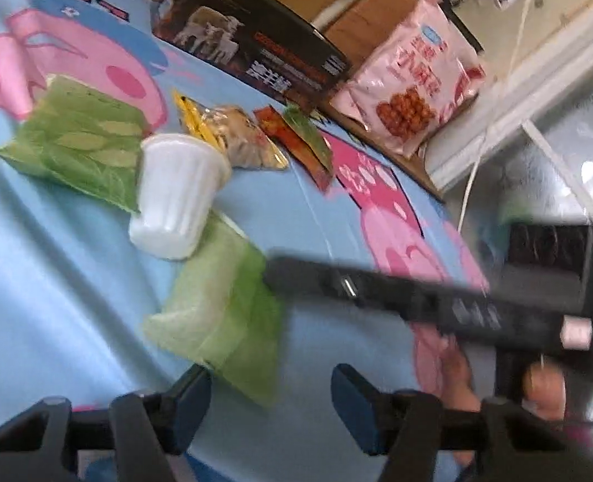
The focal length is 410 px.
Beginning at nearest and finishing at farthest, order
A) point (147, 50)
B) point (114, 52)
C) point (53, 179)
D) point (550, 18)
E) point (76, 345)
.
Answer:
1. point (76, 345)
2. point (53, 179)
3. point (114, 52)
4. point (147, 50)
5. point (550, 18)

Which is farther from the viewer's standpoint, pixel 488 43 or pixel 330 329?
pixel 488 43

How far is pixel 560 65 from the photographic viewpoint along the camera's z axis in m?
0.674

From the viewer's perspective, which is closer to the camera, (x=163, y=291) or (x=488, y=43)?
(x=163, y=291)

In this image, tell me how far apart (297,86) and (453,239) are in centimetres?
33.8

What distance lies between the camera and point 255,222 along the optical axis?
24.2 cm

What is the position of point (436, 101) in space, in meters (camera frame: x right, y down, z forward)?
(0.219, -0.220, 0.592)

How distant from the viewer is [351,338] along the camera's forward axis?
23.6 cm

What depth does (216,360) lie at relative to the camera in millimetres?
148

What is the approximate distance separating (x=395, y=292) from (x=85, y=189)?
123mm

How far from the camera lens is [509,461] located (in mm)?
63

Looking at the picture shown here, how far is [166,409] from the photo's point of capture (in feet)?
0.302

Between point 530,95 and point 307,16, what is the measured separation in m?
0.506

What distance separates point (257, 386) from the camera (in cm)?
15.6

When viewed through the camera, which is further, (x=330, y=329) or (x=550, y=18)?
(x=550, y=18)

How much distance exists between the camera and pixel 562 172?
67.4 centimetres

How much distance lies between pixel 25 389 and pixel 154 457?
6.6 cm

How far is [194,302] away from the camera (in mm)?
155

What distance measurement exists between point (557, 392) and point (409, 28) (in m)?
0.516

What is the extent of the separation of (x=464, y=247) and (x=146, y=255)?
22.14 inches

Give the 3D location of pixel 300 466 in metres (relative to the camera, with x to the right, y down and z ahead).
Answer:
(0.003, 0.094, 0.155)

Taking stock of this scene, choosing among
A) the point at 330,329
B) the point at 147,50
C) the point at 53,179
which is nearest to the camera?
the point at 53,179

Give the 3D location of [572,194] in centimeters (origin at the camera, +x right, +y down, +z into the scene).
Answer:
(52.6, -10.0, 65.6)
